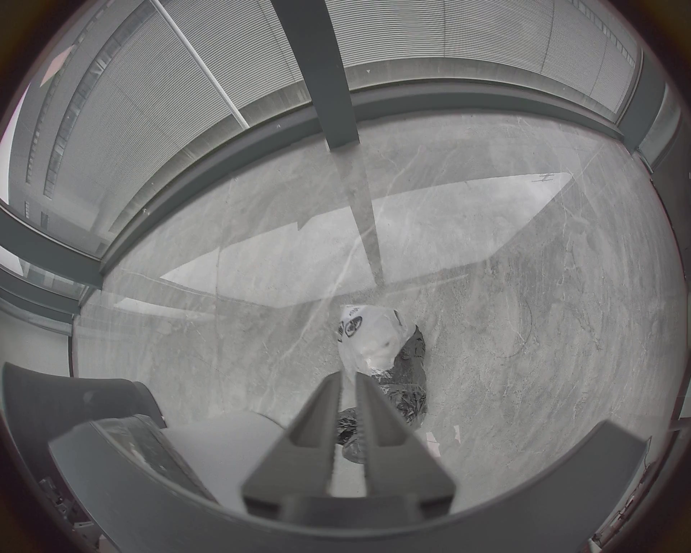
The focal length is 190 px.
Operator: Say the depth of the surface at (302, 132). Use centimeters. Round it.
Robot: 35 centimeters.
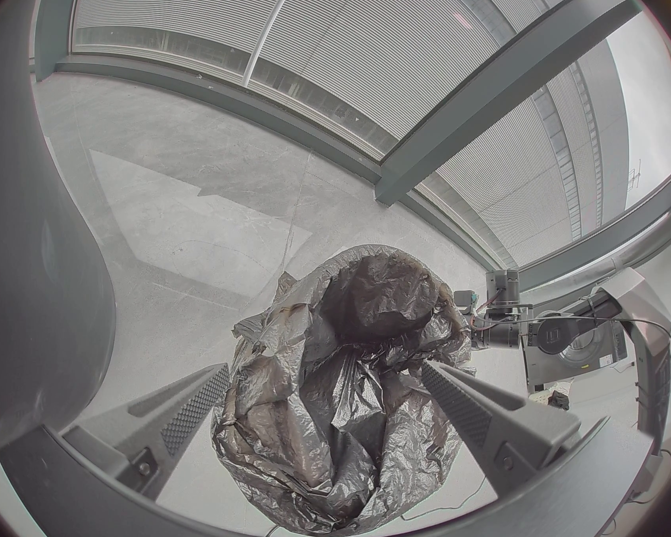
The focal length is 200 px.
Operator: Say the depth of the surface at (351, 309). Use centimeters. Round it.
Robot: 24 centimeters.
